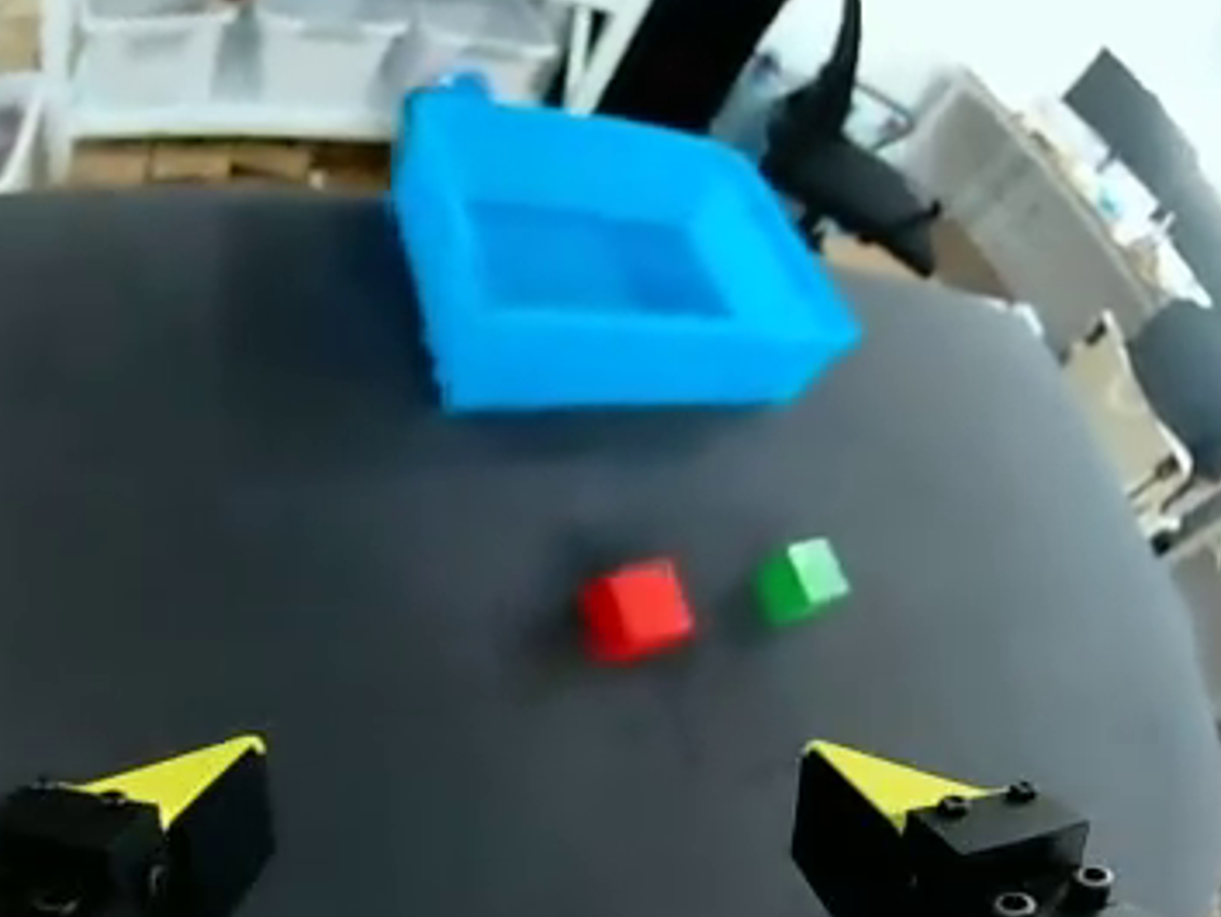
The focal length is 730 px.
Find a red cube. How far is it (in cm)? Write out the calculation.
Location: (634, 607)
Edges: (588, 627), (683, 595)
Size in the image = sqrt((683 - 588)^2 + (627 - 595)^2) = 100 px
Real size ≈ 4.1 cm
Distance from the camera = focal length * real size / size in the image = 730 * 4.1 / 100 = 29.9 cm
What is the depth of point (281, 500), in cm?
28.3
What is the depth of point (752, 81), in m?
1.743
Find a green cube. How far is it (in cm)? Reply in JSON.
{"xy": [797, 579], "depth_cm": 32.9}
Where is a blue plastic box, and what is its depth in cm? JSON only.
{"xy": [607, 261], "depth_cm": 43.5}
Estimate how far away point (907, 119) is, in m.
1.637
